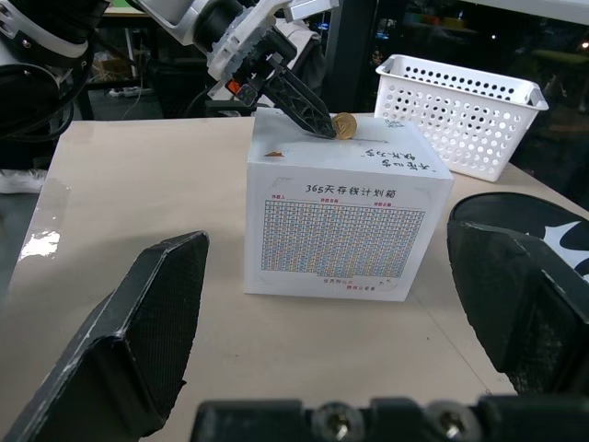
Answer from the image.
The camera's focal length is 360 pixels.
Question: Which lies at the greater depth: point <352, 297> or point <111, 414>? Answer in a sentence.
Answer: Of point <352, 297> and point <111, 414>, the more remote from the camera is point <352, 297>.

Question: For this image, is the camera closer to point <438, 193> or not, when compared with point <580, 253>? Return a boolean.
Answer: true

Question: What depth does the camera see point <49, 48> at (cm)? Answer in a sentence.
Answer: As far as I can tell, point <49, 48> is 26.9 cm from the camera.

